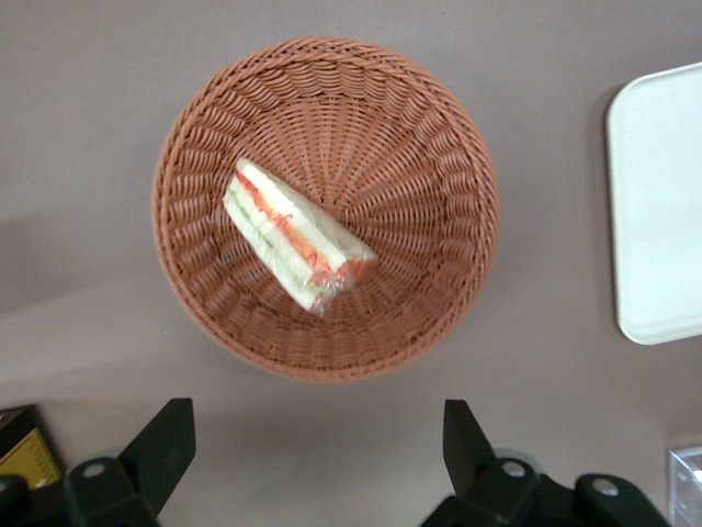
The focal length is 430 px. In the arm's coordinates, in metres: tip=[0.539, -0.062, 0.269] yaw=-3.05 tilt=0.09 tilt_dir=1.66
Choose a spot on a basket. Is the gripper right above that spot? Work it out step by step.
Basket: at (354, 125)
Where the gripper would land: (335, 293)
Gap right in the image ≈ 0.015 m
Gap up in the image ≈ 0.118 m
Image right, in the arm's axes = (cos(yaw), sin(yaw)) = (cos(-3.05), sin(-3.05)) = (-0.996, -0.091)
Image up, in the arm's axes = (-sin(yaw), cos(yaw)) = (0.091, -0.996)
Move = gap right × image right + gap up × image up = 0.015 × (-0.996, -0.091) + 0.118 × (0.091, -0.996) = (-0.004, -0.119) m
Goal = tip + move = (0.539, -0.062) + (-0.004, -0.119) = (0.535, -0.181) m
Length of the move = √((-0.004)² + (-0.119)²) = 0.119 m
Lined up (within 0.02 m)? 0.119 ≥ 0.02, so no
